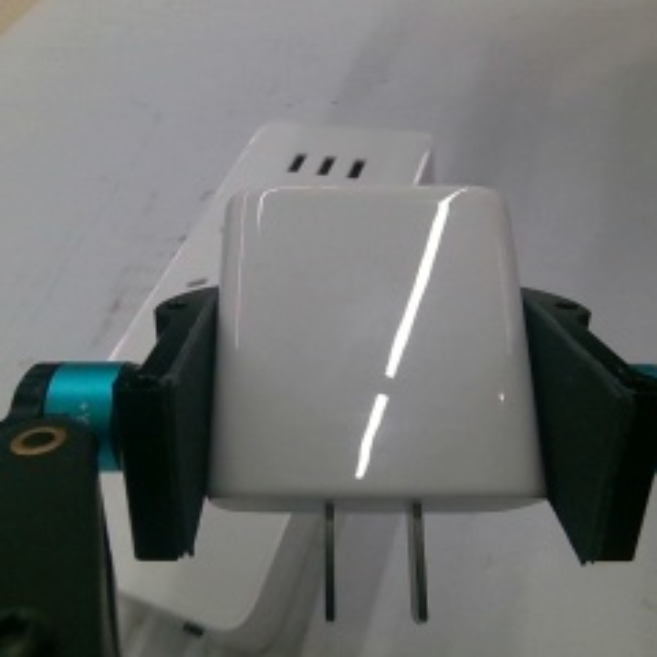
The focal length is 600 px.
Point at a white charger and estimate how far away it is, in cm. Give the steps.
Location: (373, 392)
Edges: (217, 403), (532, 403)
Apparent size = 532 - 217 = 315 px
Real size ≈ 4.7 cm
Distance from the camera = focal length × real size / apparent size = 600 × 4.7 / 315 = 9.0 cm
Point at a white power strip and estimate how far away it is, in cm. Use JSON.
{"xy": [225, 589], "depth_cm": 16.0}
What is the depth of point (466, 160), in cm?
29.9
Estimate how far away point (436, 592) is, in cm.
17.9
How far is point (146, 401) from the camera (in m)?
0.073
